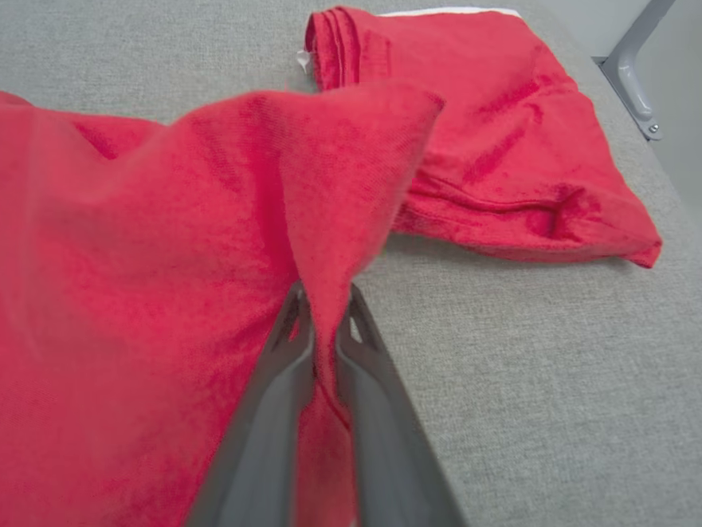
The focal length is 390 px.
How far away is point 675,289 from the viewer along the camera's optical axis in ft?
0.704

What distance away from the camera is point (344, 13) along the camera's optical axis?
0.584 ft

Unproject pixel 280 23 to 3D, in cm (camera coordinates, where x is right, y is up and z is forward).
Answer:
(-4.6, 15.7, 25.0)

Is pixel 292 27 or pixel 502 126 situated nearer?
pixel 502 126

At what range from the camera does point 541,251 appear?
0.590 feet

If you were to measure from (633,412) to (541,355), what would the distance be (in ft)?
0.151

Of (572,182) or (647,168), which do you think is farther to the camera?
(647,168)

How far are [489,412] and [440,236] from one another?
7.5cm

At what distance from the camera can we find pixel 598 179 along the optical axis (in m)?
0.207

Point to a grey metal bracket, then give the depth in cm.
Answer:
[621, 60], 76.2 cm

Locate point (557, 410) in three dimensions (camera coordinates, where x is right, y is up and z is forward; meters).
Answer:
(0.087, -0.062, 0.174)

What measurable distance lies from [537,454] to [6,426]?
19.1cm

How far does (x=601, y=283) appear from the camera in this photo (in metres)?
0.205

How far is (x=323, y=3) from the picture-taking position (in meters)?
0.269

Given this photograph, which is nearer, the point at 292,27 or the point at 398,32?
the point at 398,32

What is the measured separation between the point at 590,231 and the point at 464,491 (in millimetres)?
117

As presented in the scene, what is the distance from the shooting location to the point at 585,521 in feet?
0.520

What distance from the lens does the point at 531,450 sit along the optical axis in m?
0.165
